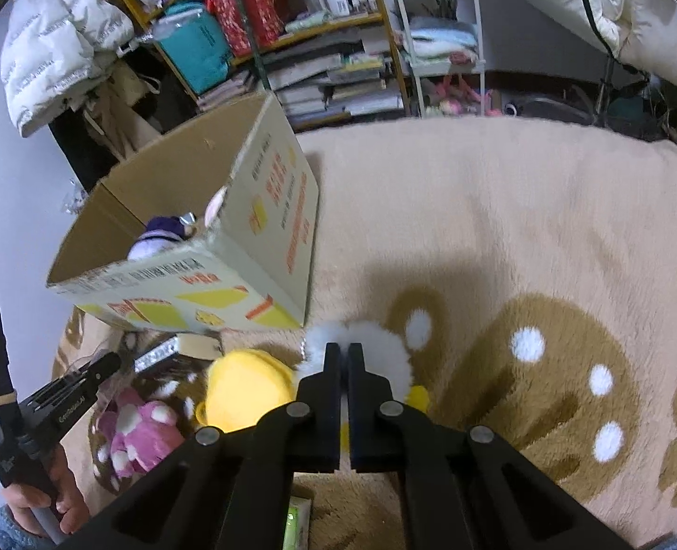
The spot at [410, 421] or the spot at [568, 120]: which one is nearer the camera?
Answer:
the spot at [410, 421]
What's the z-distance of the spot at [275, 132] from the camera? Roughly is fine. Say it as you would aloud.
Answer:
eighteen centimetres
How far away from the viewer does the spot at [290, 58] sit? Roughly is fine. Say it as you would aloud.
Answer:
seventy-four centimetres
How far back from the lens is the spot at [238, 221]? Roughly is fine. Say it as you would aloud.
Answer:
thirteen centimetres
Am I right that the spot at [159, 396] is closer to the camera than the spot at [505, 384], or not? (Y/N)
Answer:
N
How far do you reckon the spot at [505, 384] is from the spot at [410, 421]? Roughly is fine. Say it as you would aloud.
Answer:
twelve centimetres
